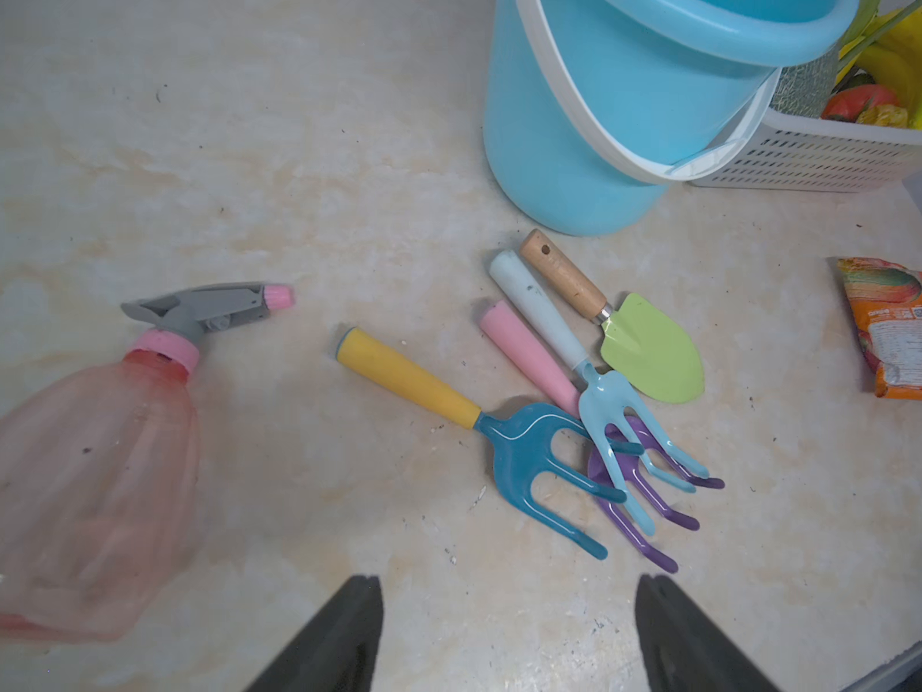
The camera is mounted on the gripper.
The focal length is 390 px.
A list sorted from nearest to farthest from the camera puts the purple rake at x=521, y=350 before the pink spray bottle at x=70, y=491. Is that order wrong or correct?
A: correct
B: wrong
B
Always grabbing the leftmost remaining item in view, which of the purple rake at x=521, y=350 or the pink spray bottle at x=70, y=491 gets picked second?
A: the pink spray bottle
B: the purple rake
B
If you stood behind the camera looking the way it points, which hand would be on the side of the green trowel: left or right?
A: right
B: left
A
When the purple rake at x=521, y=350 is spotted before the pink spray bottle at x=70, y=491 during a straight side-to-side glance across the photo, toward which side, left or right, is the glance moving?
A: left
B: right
A
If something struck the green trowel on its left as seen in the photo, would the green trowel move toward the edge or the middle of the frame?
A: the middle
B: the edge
B
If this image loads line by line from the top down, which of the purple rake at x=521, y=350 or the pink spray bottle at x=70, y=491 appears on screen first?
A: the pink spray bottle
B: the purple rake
B
